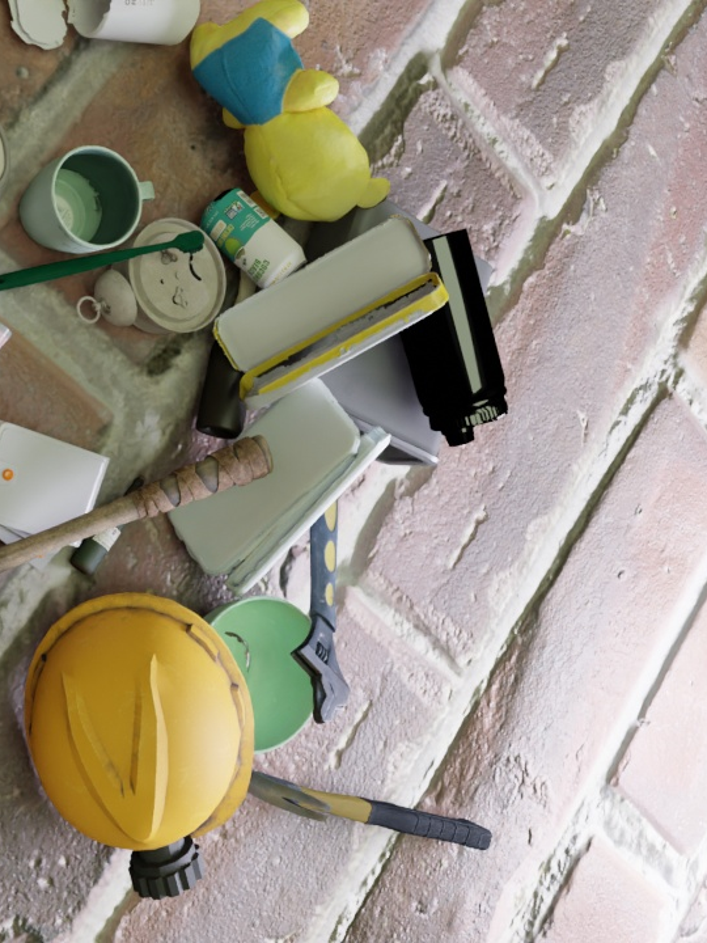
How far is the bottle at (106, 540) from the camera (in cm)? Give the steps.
Edge pixels: (142, 477), (78, 571)
Actual span ≈ 10.6 cm
Apparent span = sqrt((142 - 78)^2 + (571 - 477)^2) = 114 px
Focal length ≈ 1200 px
Distance from the camera = focal length * actual span / apparent span = 1200 * 10.6 / 114 = 111.6 cm
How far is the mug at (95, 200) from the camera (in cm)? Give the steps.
Edge pixels: (21, 198), (153, 198)
Actual span ≈ 11.4 cm
Apparent span = 153 - 21 = 132 px
Distance from the camera = focal length * actual span / apparent span = 1200 * 11.4 / 132 = 103.6 cm
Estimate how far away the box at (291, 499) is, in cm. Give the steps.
Edge pixels: (343, 407), (198, 565)
Actual span ≈ 20.2 cm
Apparent span = sqrt((343 - 198)^2 + (565 - 407)^2) = 214 px
Distance from the camera = focal length * actual span / apparent span = 1200 * 20.2 / 214 = 113.3 cm
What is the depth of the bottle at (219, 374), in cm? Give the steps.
Edge pixels: (232, 268), (218, 439)
Actual span ≈ 16.6 cm
Apparent span = sqrt((232 - 218)^2 + (439 - 268)^2) = 172 px
Distance from the camera = focal length * actual span / apparent span = 1200 * 16.6 / 172 = 115.8 cm
